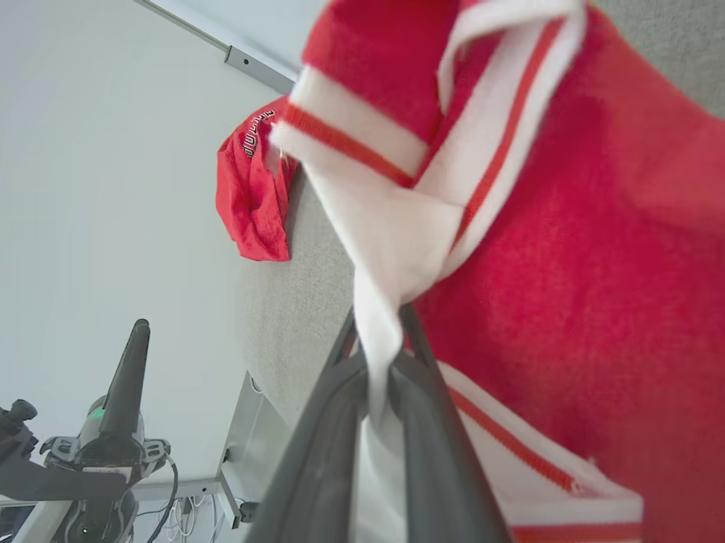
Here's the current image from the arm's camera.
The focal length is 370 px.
Looking at this photo, what's the depth of the point at <710, 53> in mm? Roughly is fine.
121
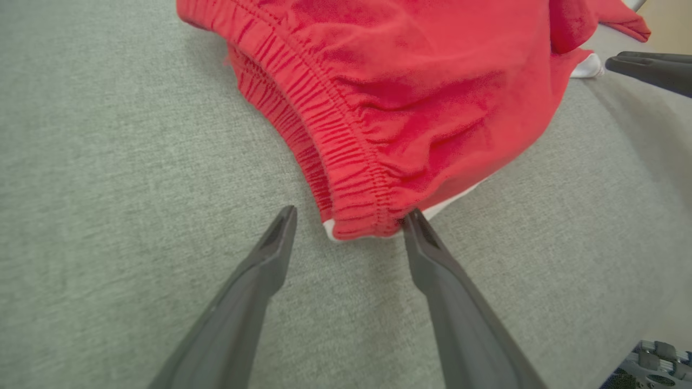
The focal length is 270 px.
Looking at this photo, what's the depth of the point at <573, 221> in mm? Roughly is fine.
147
